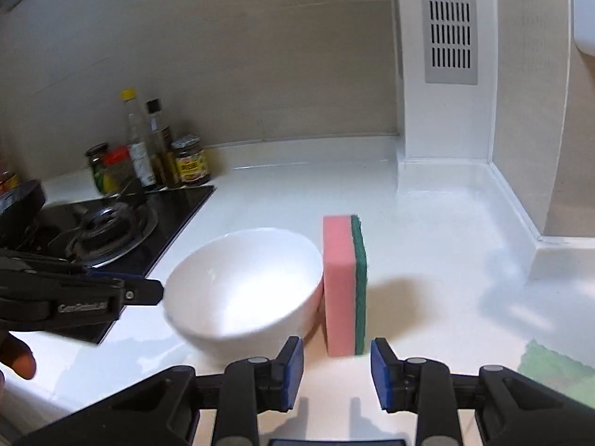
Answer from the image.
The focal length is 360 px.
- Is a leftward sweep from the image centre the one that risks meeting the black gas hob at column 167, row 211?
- Yes
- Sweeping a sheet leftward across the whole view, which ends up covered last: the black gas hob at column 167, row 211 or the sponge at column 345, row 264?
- The black gas hob
